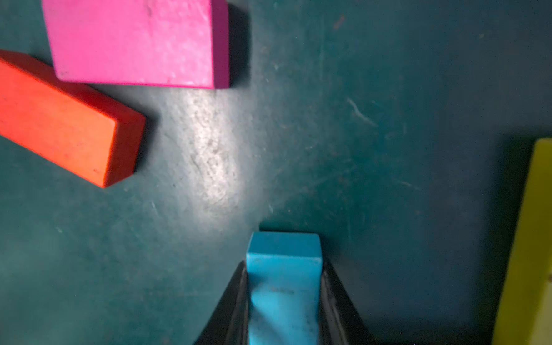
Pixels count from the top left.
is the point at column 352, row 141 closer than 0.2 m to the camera Yes.
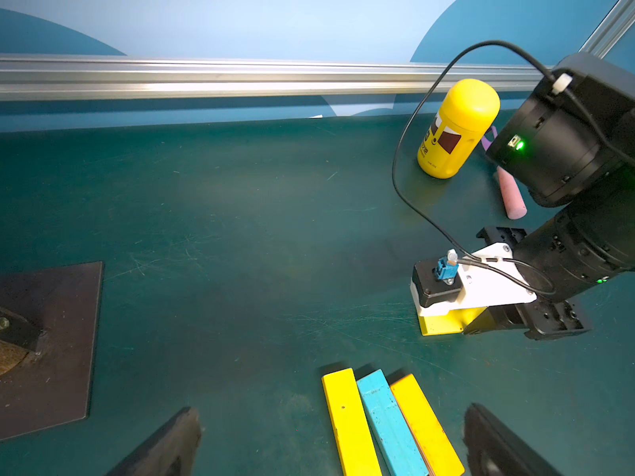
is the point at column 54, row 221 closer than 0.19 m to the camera No.
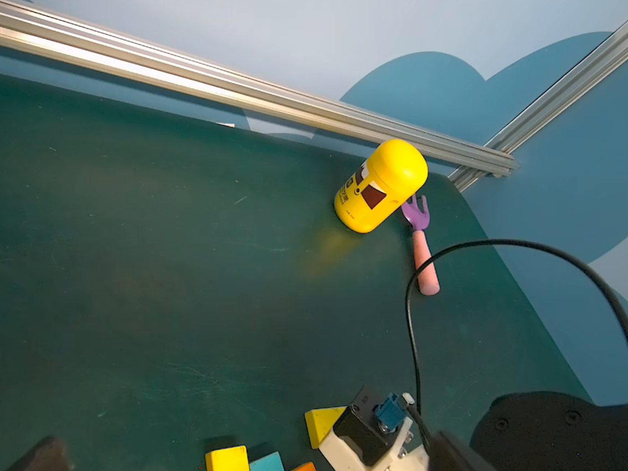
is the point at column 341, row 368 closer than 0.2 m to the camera No.
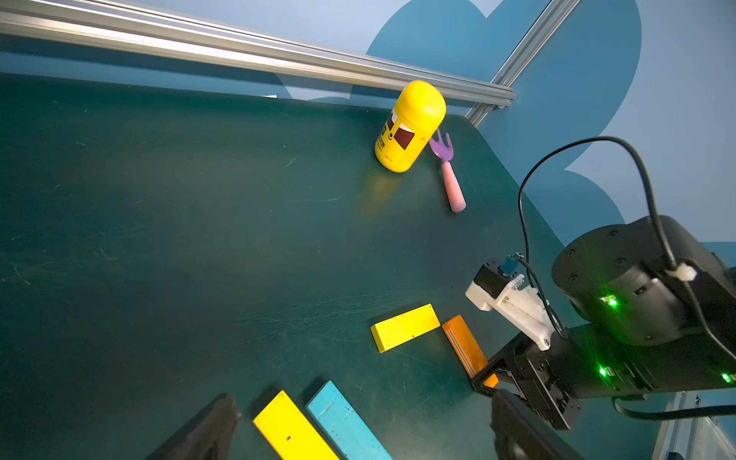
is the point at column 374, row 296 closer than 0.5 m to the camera Yes.
